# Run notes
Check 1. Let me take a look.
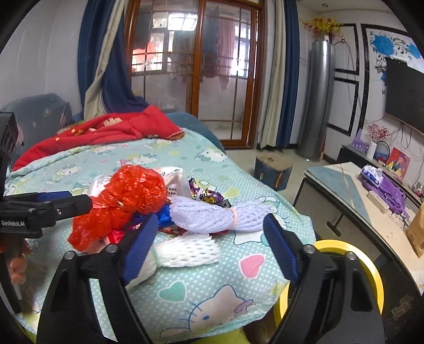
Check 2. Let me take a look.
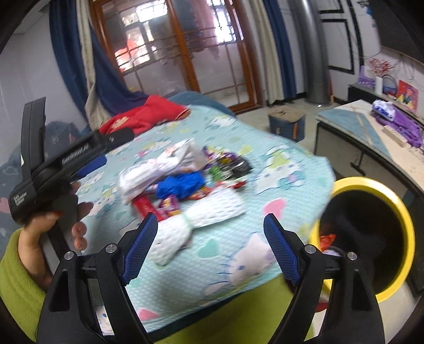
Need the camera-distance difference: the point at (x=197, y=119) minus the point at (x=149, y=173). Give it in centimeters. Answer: Depth difference is 29.8cm.
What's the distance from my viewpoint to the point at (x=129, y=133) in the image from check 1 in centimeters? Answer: 54.9cm.
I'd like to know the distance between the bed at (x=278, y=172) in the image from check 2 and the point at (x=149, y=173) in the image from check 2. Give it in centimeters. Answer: 21.2cm or so.
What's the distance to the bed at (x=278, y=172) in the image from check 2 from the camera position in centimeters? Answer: Close to 25.4cm.
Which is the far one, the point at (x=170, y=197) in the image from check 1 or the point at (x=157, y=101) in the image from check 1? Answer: The point at (x=157, y=101) in the image from check 1 is further away.
